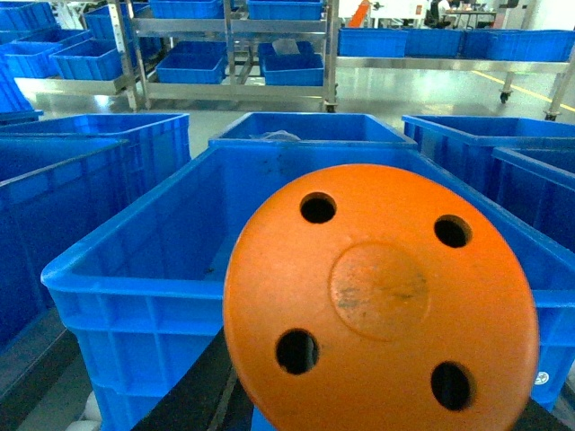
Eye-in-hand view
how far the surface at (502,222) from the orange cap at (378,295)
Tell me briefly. Straight line: 10.9 inches.
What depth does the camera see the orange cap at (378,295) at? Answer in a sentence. It's about 2.8 inches away.
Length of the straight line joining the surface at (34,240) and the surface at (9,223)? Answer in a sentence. I'd say 1.6 inches.
